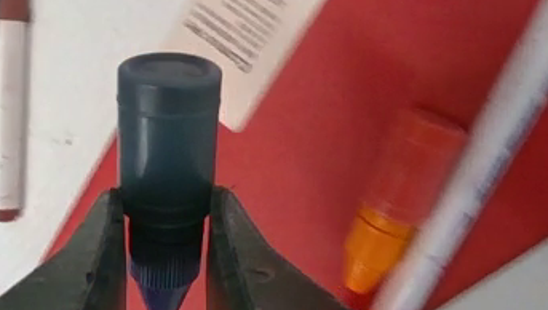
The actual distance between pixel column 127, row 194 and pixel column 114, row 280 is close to 4.4 cm.
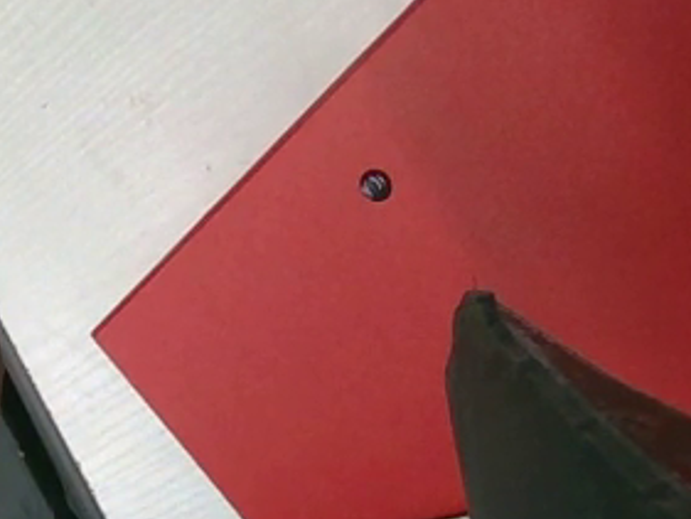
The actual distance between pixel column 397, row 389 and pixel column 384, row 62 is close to 8.4 cm.
